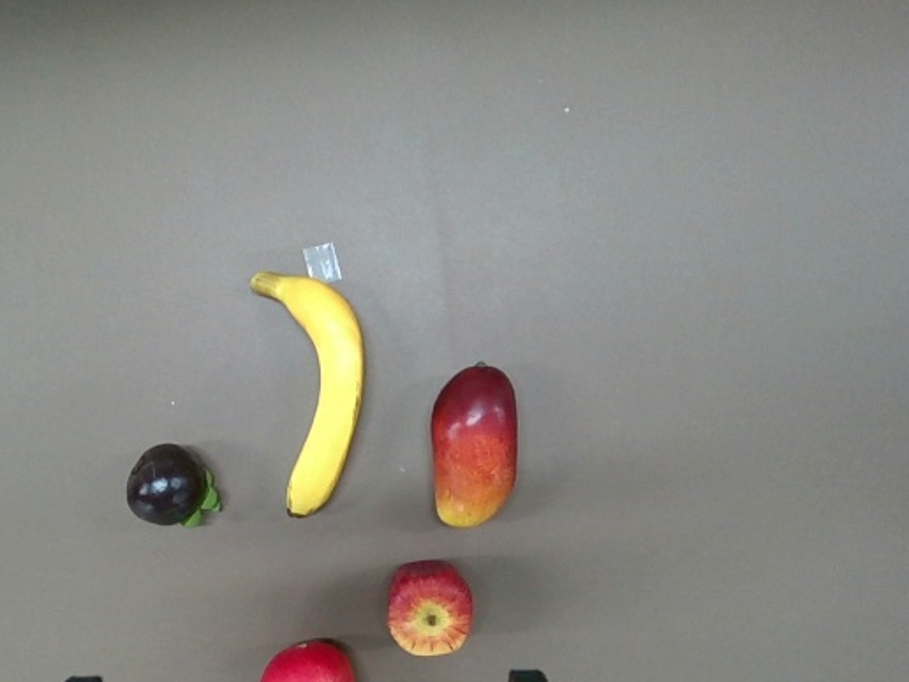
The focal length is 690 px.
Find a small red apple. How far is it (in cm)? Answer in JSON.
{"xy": [430, 607], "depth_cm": 49.3}
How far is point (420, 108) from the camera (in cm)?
51.2
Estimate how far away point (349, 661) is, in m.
0.563
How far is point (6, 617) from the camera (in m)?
0.581
